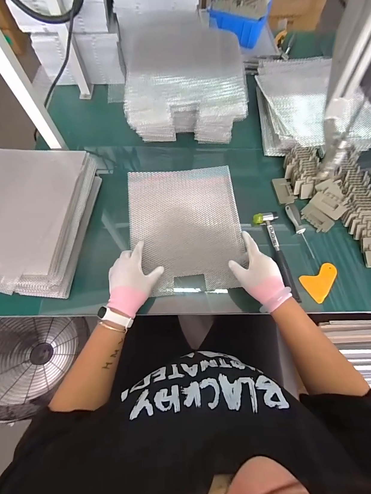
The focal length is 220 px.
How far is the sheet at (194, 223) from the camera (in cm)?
54.9
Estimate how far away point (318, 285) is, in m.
0.531
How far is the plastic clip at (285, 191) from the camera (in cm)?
63.4
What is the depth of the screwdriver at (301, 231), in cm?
57.9
